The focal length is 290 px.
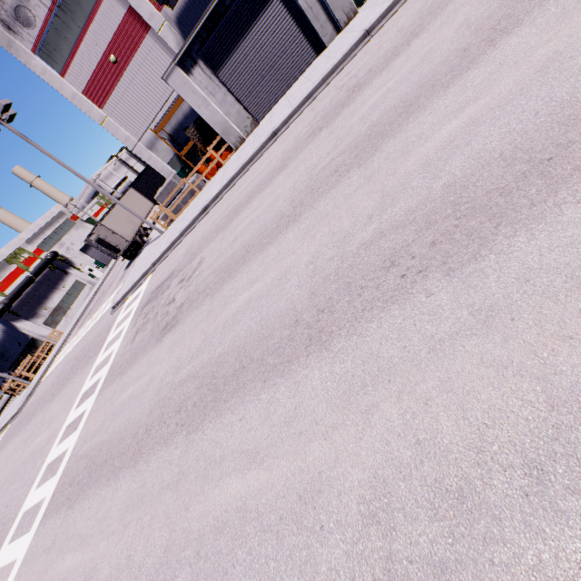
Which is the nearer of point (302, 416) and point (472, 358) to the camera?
point (472, 358)

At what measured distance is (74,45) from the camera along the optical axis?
1981cm

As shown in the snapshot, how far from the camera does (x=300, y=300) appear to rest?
504cm

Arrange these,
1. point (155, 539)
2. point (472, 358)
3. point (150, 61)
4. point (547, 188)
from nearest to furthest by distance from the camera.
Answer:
point (472, 358)
point (547, 188)
point (155, 539)
point (150, 61)

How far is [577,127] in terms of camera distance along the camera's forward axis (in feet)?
10.3

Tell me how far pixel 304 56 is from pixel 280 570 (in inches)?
767

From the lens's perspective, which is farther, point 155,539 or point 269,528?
point 155,539

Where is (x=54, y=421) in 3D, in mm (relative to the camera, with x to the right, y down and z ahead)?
(-10992, 6121, 13555)

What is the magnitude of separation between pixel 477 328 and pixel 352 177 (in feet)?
14.2

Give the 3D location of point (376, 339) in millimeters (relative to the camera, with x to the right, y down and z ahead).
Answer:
(1031, 595, 3492)

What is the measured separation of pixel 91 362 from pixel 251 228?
1241 cm

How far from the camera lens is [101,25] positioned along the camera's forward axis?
1931 cm

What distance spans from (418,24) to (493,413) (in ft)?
34.5

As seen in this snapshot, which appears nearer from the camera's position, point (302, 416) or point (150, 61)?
point (302, 416)

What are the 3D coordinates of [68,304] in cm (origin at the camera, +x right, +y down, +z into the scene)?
(-3047, 193, 3988)

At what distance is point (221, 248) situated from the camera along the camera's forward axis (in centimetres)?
987

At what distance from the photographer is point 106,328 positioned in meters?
17.5

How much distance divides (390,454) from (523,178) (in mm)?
3315

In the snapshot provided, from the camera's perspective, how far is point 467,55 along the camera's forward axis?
5500 millimetres

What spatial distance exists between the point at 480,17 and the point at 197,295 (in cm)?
939

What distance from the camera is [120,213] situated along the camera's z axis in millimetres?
26219

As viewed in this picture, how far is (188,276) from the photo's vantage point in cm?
1092

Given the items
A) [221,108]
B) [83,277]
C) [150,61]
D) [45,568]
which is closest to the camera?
[45,568]
